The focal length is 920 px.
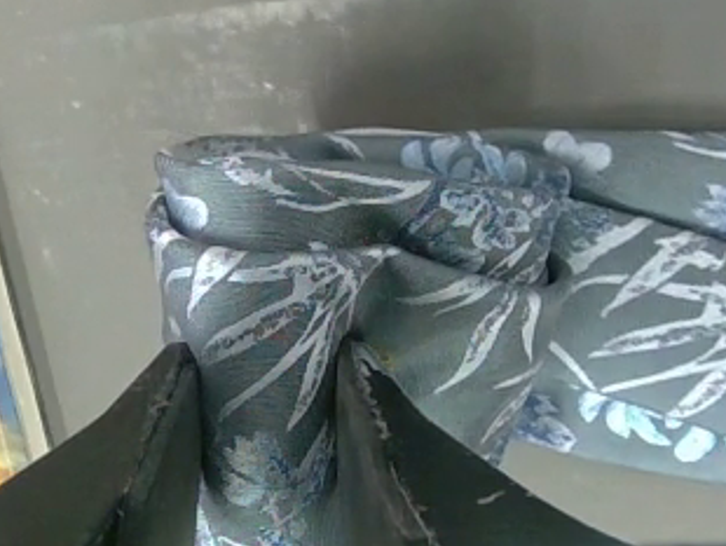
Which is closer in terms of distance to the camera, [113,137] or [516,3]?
[516,3]

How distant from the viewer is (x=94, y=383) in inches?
9.18

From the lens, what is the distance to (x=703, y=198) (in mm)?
158

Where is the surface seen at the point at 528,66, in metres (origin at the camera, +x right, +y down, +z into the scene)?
(0.029, -0.037, 0.166)

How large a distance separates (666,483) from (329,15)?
114 millimetres

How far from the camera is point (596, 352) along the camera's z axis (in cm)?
17.2

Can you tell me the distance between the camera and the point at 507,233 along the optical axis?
145mm

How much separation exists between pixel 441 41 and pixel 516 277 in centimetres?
4.9

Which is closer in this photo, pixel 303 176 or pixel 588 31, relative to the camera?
pixel 303 176

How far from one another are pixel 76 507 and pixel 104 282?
0.471ft

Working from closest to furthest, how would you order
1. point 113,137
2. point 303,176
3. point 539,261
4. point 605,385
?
point 303,176 < point 539,261 < point 605,385 < point 113,137

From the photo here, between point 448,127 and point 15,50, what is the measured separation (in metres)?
0.102

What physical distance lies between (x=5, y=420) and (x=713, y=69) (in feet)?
0.611

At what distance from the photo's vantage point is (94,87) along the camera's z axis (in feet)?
0.650

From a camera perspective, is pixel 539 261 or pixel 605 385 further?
pixel 605 385

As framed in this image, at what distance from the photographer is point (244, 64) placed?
7.24 inches

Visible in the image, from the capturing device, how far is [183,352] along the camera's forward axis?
135mm

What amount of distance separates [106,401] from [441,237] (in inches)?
5.03

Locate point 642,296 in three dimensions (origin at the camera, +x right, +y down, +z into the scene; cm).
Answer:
(4.8, 0.4, 16.5)

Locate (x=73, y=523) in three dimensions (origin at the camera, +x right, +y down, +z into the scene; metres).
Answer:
(-0.025, 0.022, 0.077)

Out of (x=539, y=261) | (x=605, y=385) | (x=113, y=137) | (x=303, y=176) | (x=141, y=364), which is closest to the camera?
(x=303, y=176)

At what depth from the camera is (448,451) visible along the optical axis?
3.97 inches

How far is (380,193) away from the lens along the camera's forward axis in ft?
0.447
